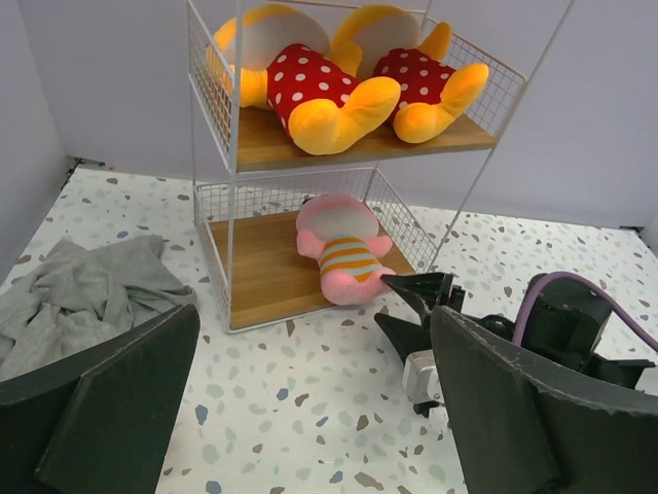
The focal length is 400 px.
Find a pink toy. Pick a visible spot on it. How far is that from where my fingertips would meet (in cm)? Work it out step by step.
Where the fingertips would meet: pixel (313, 316), depth ≈ 14.8 cm
Pink toy: pixel (336, 226), depth ≈ 55.4 cm
Ahead = object depth − fingertip depth = 55.4 − 14.8 = 40.6 cm
Right of the fingertips ≈ 1.0 cm
Down from the fingertips ≈ -5.6 cm
Total distance = √(ahead² + right² + down²) = √(40.6² + 1.0² + (-5.6)²) = 41.0 cm
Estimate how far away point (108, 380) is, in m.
0.09
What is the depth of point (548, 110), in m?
0.67
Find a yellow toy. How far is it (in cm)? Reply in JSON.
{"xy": [291, 76], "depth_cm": 32.2}
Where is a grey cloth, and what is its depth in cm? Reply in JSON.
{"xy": [85, 295], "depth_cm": 42.3}
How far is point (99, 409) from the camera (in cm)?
8.5
